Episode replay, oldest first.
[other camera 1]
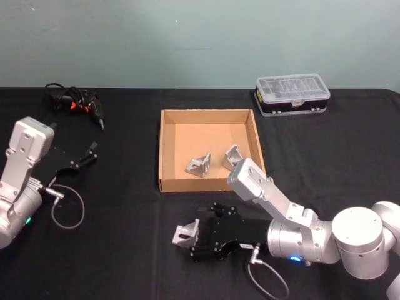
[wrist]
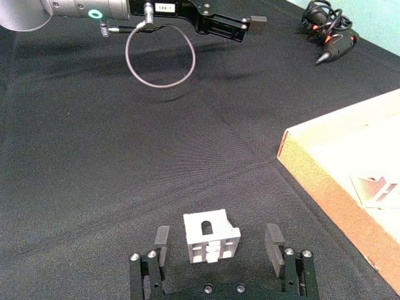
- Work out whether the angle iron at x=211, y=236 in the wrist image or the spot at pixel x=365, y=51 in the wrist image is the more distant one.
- the spot at pixel x=365, y=51 in the wrist image
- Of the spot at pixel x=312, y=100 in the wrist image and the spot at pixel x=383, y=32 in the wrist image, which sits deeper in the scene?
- the spot at pixel x=383, y=32 in the wrist image
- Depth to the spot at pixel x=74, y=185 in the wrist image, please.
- about 0.230 metres
